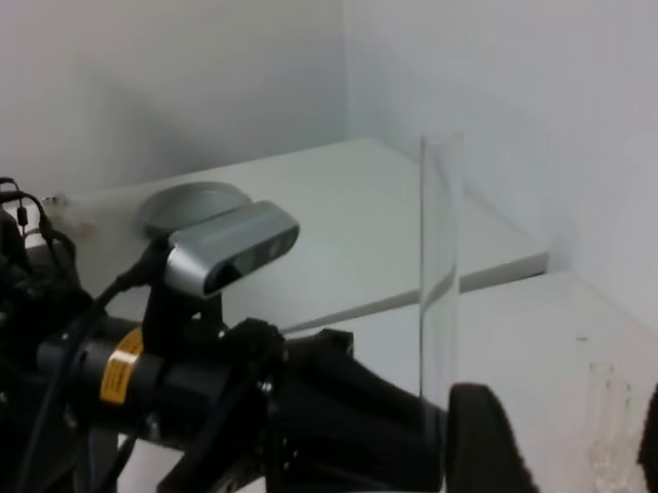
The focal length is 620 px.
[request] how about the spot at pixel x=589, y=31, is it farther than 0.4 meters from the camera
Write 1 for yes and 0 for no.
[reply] 1
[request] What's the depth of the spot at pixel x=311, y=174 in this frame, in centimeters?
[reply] around 107.4 centimeters
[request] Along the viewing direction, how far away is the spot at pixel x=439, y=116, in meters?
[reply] around 0.979 meters
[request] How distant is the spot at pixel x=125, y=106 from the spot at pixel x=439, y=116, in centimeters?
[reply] around 56.3 centimeters
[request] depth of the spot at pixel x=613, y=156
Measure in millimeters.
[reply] around 678 millimeters
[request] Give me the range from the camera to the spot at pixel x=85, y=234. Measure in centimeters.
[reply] around 94.4 centimeters
